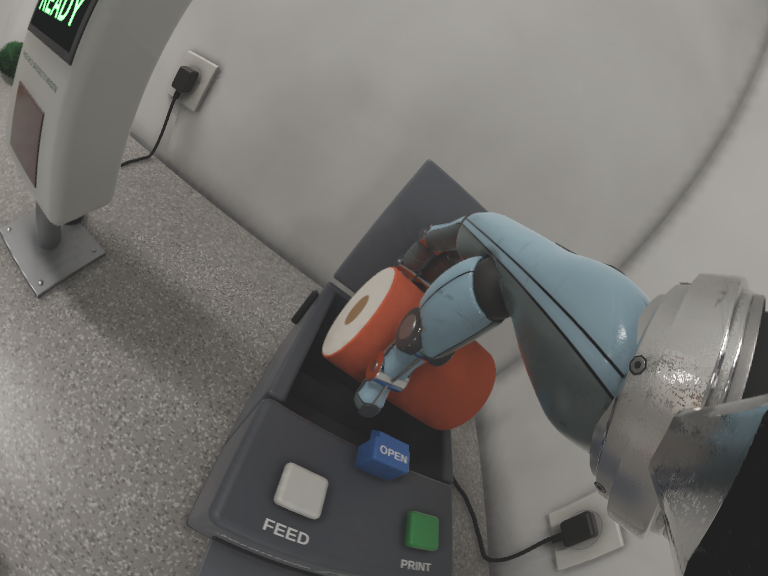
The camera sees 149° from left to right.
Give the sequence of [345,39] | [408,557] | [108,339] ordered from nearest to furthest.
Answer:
1. [408,557]
2. [108,339]
3. [345,39]

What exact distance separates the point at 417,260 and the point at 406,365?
92 mm

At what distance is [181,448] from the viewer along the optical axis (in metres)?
0.170

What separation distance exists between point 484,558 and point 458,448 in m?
0.177

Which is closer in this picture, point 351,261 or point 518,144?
point 351,261

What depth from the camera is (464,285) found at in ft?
0.349

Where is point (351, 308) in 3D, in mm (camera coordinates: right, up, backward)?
(-23, -15, -208)

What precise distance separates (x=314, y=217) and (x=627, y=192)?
50.1 cm

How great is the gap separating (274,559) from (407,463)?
0.103m

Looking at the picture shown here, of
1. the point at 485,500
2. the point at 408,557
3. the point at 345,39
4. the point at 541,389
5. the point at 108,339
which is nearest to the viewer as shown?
the point at 541,389

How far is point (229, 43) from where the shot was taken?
294 millimetres

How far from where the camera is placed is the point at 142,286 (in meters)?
0.236

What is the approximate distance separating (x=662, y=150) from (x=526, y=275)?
0.518 metres

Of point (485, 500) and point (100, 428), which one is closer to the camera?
point (100, 428)

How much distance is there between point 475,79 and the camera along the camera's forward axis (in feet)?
1.002

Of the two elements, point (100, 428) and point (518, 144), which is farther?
point (518, 144)

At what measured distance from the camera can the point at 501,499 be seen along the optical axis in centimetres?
33.2

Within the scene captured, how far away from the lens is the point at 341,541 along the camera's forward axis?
10.7 centimetres

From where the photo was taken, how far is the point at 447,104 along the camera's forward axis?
328mm

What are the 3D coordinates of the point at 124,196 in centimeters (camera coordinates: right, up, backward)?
(-35.7, 12.6, -27.9)

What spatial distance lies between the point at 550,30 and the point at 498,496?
0.678 meters

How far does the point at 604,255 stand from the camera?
0.393 m

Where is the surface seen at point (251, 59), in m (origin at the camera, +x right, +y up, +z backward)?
(-0.195, 0.336, -0.309)
